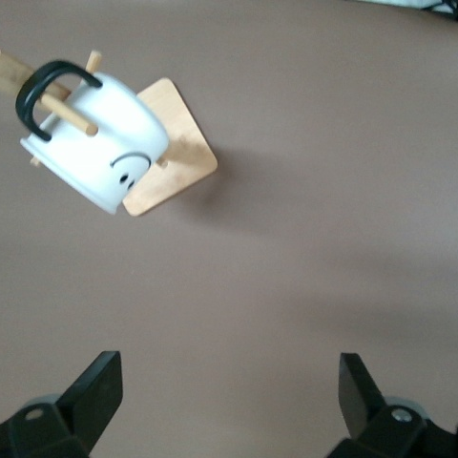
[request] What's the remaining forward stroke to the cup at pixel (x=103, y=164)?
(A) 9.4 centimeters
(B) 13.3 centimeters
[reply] (B) 13.3 centimeters
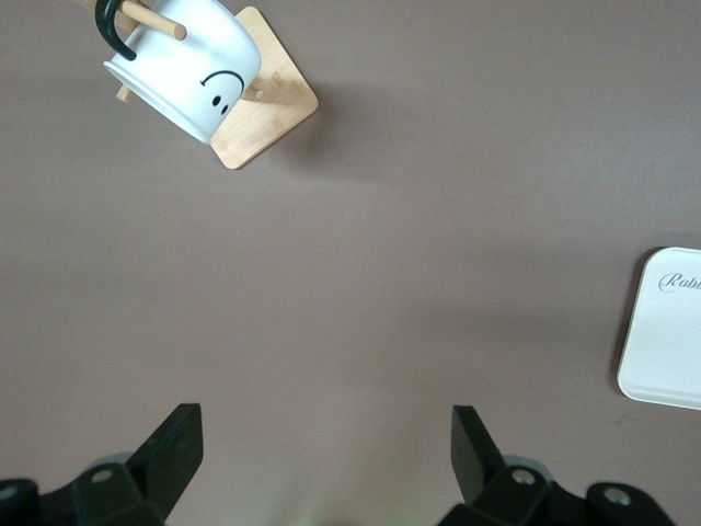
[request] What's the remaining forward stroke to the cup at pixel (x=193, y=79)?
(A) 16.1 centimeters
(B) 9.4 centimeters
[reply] (A) 16.1 centimeters
